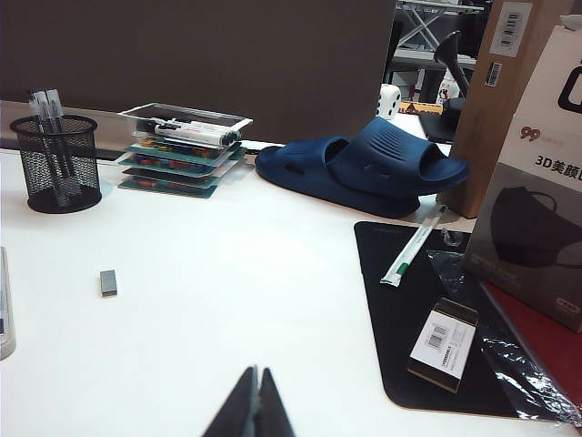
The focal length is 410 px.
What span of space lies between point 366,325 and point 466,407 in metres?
0.102

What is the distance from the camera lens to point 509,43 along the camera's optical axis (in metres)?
0.515

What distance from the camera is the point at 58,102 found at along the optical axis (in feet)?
1.711

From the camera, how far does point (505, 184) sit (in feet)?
1.314

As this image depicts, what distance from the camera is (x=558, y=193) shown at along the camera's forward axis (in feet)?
1.187

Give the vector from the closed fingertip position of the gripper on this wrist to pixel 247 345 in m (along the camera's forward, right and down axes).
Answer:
(0.238, -0.030, 0.066)

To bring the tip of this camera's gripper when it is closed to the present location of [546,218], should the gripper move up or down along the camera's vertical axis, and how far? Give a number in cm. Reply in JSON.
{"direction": "up", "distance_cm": 3.6}

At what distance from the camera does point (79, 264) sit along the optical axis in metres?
0.411

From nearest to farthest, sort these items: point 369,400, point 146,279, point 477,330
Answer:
point 369,400 < point 477,330 < point 146,279

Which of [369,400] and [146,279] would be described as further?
[146,279]

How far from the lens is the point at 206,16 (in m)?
0.676

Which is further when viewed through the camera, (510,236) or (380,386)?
(510,236)

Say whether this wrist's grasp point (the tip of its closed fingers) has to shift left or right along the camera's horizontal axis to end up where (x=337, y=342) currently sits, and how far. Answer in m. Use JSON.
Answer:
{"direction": "right", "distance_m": 0.044}

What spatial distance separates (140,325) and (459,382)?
25.7 cm

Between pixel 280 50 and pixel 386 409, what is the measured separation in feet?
1.918

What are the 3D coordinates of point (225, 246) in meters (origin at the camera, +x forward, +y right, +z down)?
(0.468, -0.080, 0.033)

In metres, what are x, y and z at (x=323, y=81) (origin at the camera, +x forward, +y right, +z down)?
(0.715, 0.047, -0.234)

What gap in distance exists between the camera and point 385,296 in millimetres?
406

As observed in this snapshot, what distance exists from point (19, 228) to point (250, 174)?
12.90 inches

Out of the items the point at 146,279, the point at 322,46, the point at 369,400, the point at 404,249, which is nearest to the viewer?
the point at 369,400

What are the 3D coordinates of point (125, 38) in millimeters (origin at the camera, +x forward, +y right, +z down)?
(697, -287, -299)

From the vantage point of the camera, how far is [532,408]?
30.0cm

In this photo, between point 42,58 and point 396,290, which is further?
point 42,58

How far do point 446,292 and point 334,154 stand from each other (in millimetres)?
289

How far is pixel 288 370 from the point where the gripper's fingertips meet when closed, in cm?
23.4

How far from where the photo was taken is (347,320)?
0.372 metres

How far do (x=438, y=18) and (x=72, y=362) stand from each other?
398.1 centimetres
